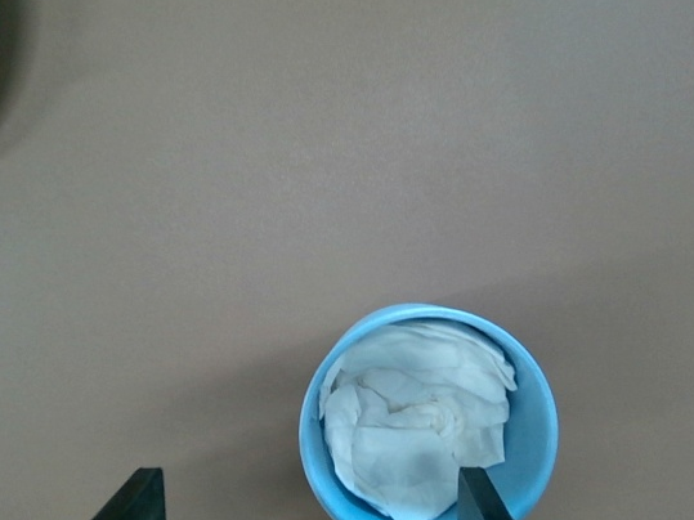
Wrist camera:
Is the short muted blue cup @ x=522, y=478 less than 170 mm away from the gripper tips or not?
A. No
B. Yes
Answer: B
